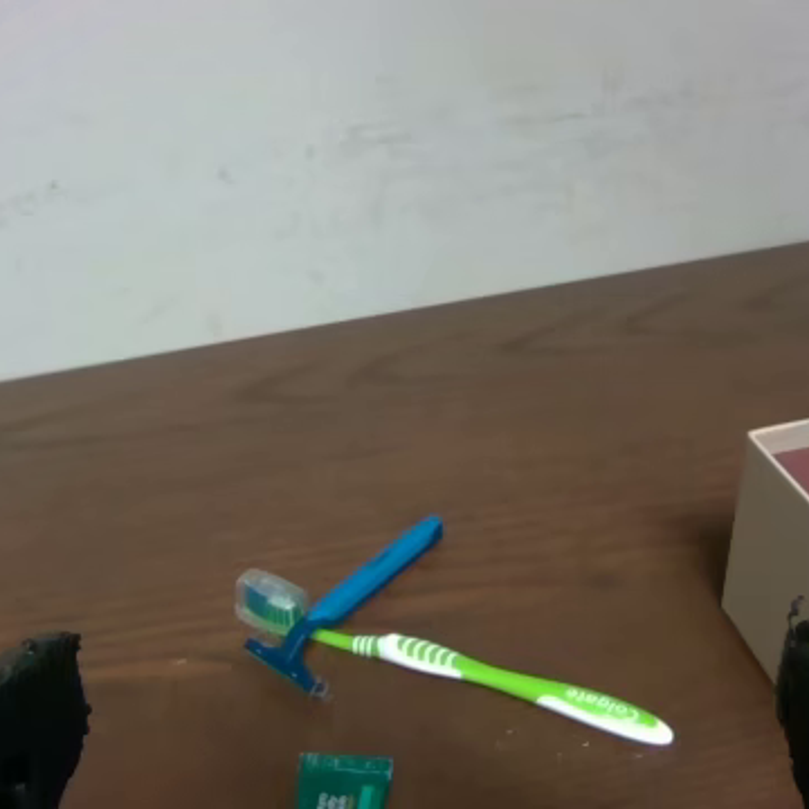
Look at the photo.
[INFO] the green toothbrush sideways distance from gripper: 6.5 cm left
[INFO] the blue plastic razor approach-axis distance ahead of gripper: 22.3 cm
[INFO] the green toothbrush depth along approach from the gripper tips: 17.9 cm
